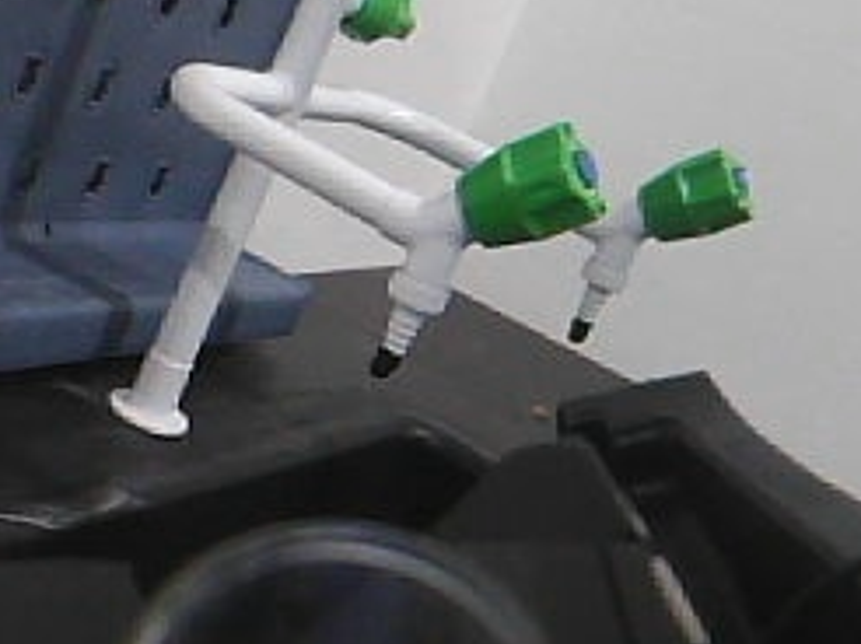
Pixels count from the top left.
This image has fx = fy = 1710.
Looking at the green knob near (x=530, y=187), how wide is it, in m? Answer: 0.054 meters
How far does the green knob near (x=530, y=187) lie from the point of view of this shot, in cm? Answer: 66.2 centimeters
